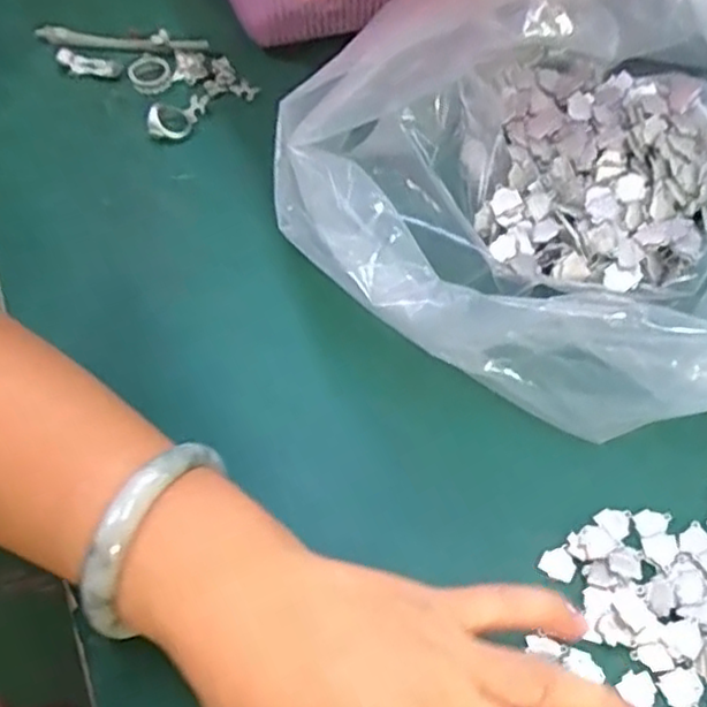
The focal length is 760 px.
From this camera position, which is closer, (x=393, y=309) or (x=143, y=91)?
(x=393, y=309)

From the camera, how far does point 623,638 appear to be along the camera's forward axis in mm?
274

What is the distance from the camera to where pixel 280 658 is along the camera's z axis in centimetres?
21.9

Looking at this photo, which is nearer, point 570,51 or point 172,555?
point 172,555

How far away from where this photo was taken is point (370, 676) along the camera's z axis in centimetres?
22.1

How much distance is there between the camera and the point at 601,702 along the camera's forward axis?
229 mm

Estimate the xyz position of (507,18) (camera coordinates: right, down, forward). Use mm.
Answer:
(75, -158, 384)

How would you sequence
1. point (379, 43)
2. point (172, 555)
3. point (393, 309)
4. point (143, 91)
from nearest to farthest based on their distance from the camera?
1. point (172, 555)
2. point (393, 309)
3. point (379, 43)
4. point (143, 91)

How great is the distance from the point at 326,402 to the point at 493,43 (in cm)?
19.2

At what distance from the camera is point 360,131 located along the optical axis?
36.0 centimetres

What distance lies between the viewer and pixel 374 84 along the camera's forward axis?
0.359 m

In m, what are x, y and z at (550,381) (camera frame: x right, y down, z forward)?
(0.081, 0.012, 0.308)

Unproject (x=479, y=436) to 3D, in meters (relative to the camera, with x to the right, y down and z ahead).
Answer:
(0.058, 0.039, 0.341)

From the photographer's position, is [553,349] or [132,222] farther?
[132,222]

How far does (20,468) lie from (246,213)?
0.667 ft

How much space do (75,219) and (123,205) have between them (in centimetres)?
2.6

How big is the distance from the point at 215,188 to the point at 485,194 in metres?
0.141

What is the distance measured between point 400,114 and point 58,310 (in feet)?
0.618

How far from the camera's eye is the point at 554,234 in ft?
1.173

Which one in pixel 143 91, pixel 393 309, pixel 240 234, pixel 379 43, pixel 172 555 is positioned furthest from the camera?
pixel 143 91

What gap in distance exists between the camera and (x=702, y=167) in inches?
14.01

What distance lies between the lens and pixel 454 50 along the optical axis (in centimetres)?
37.5

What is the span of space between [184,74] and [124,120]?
46 mm
